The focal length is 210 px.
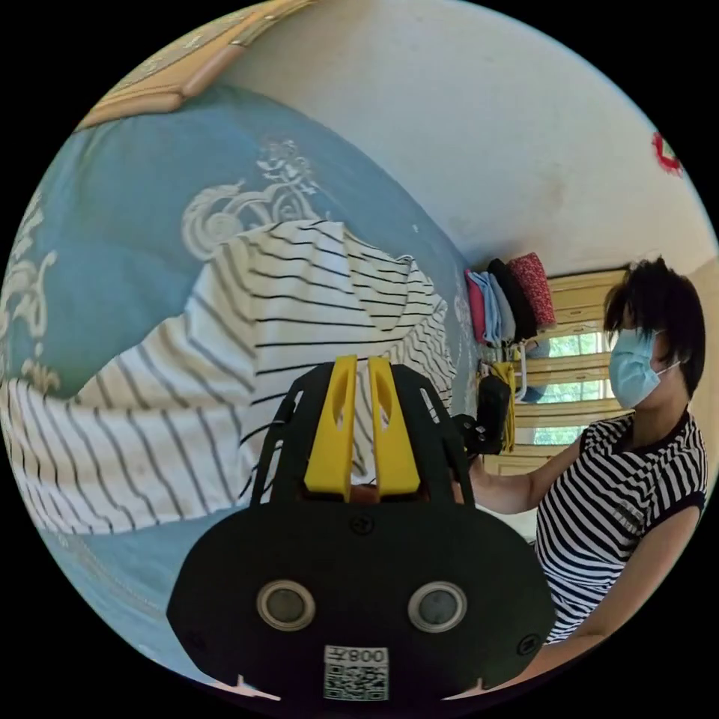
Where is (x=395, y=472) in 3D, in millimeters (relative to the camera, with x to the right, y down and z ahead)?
(11, 36, 66)

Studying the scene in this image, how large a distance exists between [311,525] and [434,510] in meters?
0.034

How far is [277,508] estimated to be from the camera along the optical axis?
0.162ft

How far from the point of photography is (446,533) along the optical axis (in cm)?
4.3

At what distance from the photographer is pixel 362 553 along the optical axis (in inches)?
1.58

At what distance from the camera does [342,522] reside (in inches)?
1.85

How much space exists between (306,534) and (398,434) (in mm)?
49

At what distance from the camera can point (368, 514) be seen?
4.9cm

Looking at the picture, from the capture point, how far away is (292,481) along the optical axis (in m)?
0.061

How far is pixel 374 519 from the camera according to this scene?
0.048 meters

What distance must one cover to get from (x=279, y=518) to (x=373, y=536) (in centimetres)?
2.6

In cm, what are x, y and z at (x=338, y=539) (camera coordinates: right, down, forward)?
(-0.7, 4.5, 4.3)

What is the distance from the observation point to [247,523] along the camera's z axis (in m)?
0.044

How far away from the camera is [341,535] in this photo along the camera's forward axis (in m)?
0.044

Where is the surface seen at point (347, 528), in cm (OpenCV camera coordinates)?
(-0.4, 4.3, 4.6)

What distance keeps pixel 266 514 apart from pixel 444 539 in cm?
5.0
